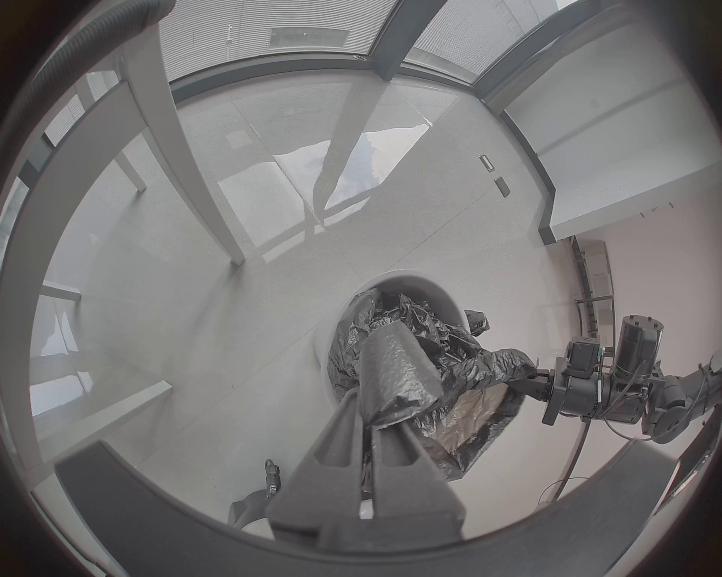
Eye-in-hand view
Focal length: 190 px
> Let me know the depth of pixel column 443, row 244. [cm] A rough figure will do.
62cm
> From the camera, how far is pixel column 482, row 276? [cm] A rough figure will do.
68cm
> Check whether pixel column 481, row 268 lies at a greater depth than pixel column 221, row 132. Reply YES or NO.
YES
